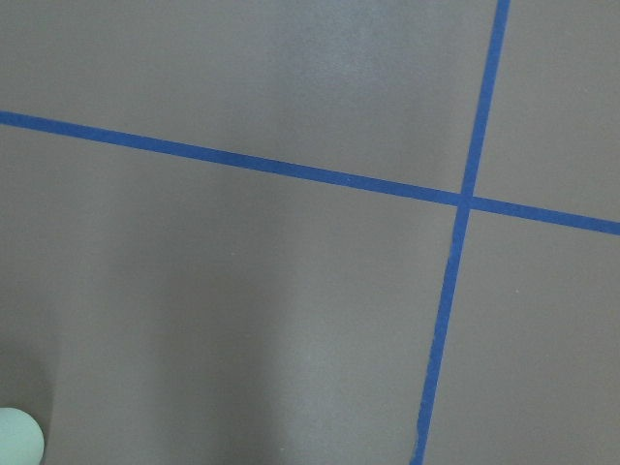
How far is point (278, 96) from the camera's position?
34.7 cm

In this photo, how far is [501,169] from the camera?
35.0 cm

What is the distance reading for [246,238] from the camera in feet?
1.139

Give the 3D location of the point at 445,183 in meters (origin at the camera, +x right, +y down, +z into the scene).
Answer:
(0.105, -0.037, 0.350)

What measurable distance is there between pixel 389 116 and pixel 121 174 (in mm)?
213

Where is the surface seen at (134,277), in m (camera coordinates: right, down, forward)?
(-0.136, 0.036, 0.345)

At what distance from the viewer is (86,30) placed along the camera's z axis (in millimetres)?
343

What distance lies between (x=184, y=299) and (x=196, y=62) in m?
0.184

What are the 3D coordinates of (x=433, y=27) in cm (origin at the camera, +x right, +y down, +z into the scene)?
(9.6, -15.9, 34.8)

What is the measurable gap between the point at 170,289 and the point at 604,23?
1.312 feet

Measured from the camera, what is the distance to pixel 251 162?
34.7 centimetres

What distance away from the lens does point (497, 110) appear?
1.148 feet

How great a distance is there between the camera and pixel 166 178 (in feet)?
1.133

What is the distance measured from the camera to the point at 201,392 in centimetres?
34.7

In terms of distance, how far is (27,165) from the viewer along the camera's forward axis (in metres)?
0.343

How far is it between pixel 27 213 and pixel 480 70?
0.368m

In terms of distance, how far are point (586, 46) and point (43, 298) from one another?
0.468 metres

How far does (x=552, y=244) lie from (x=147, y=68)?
0.345 m
